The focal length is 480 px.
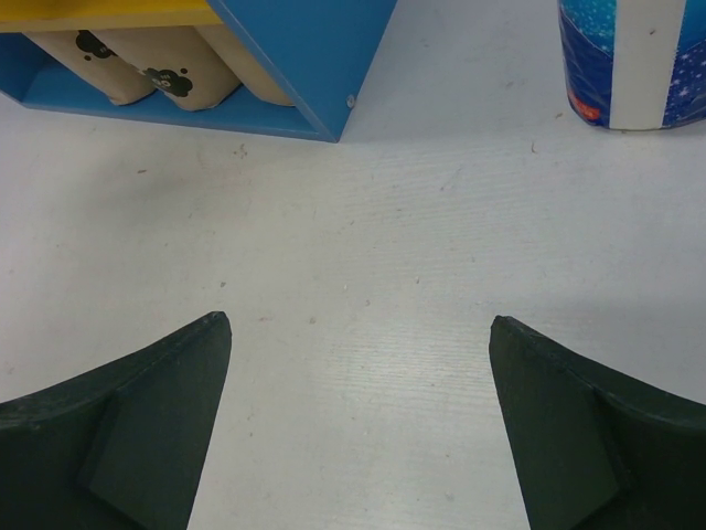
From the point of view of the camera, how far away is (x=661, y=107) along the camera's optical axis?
10.36 inches

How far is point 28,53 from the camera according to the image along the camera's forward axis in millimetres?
625

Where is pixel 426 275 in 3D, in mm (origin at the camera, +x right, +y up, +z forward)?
(49, -7, 319)

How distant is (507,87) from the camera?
0.341 meters

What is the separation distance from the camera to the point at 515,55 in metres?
0.347

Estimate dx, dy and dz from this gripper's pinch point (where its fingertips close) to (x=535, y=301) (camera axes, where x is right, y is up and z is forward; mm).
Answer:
(107, -4, 133)

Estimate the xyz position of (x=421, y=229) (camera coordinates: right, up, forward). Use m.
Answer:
(0.048, 0.025, 0.332)

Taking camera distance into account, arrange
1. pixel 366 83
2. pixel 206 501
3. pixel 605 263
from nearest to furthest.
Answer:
pixel 605 263 < pixel 206 501 < pixel 366 83

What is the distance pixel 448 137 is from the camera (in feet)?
1.142

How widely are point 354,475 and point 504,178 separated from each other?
214 millimetres

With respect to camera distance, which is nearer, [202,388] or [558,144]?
[202,388]

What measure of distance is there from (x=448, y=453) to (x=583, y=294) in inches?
4.75

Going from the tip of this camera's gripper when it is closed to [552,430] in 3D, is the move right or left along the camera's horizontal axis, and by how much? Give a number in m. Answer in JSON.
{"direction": "right", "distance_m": 0.040}

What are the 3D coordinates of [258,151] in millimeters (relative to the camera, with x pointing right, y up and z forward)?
(-84, 101, 429)

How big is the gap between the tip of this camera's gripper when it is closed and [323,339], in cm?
19.1

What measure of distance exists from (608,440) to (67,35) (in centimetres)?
51.8

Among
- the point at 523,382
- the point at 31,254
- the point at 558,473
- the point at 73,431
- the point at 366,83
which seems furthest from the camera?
the point at 31,254

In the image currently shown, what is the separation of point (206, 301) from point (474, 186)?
0.230 metres

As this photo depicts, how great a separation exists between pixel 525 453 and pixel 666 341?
18.0 centimetres

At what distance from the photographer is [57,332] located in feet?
1.525

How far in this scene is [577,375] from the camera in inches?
3.63

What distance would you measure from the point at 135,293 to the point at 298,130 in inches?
8.14

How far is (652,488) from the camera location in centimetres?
6.4

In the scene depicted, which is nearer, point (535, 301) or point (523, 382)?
point (523, 382)

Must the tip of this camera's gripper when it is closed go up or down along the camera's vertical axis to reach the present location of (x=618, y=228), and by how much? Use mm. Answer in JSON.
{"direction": "up", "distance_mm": 40}

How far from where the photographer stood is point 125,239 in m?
0.468

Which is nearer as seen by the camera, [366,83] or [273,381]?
[273,381]
